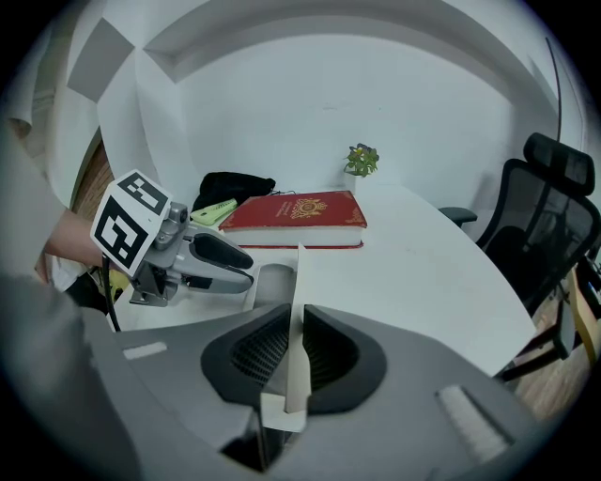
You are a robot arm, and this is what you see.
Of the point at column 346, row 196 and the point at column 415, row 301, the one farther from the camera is the point at column 346, row 196.
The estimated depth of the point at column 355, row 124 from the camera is 37.7cm.
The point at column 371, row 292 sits 16.8cm from the camera.
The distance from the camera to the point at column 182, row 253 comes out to 13.1cm.
